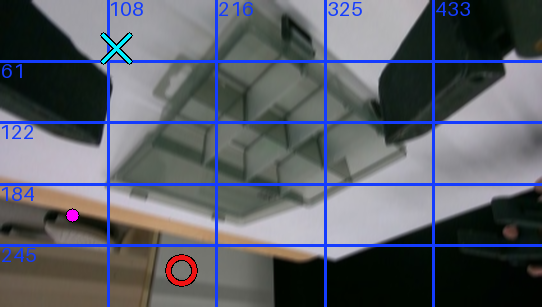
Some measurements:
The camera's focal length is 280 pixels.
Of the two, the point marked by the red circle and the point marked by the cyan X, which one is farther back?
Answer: point marked by the red circle
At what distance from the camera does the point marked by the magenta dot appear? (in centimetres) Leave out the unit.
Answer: 156.5
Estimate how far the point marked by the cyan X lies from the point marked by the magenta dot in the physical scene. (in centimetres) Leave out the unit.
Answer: 175.7
